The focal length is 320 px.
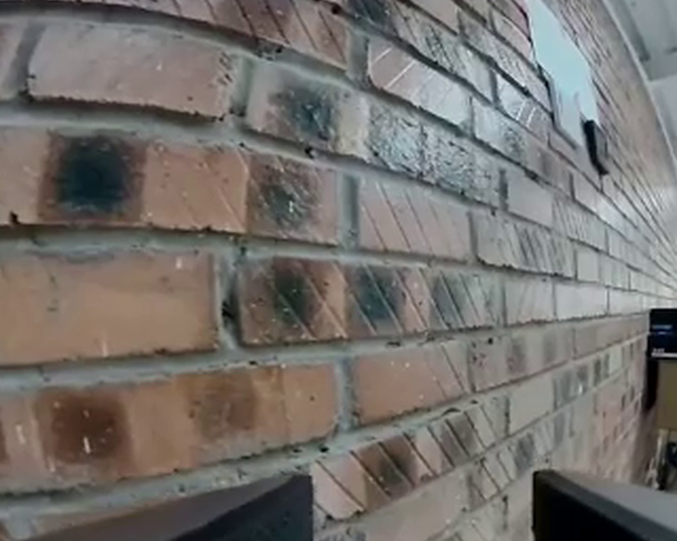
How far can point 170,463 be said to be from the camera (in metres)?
0.139

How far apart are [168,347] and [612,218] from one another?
73.6cm

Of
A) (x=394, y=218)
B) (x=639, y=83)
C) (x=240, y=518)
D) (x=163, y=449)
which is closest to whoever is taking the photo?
(x=240, y=518)

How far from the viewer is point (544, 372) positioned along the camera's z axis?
31.1 cm

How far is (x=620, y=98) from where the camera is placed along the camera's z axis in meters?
0.706

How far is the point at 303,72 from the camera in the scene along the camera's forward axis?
0.199 meters

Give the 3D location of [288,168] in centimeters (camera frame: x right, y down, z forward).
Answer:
(-3.0, -6.0, 18.9)

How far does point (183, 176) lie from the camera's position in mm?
161

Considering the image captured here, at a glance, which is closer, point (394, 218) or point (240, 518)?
point (240, 518)

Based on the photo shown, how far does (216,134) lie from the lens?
171 mm

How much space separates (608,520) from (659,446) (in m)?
1.741

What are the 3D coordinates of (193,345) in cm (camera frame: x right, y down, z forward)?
(-7.2, 3.5, 15.5)

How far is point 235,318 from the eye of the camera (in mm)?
167

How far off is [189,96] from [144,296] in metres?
0.105

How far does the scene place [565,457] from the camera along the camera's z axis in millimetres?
334

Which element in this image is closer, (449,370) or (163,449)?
(163,449)

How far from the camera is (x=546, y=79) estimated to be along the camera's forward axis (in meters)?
0.387

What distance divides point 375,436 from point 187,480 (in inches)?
4.62

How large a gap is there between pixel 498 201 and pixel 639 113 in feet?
4.437

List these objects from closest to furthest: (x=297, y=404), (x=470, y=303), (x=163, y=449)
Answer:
1. (x=163, y=449)
2. (x=297, y=404)
3. (x=470, y=303)

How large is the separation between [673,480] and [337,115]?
1662 mm

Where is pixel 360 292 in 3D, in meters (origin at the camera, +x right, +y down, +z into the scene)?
(0.014, 0.014, 0.204)

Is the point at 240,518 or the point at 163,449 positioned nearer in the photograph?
the point at 240,518
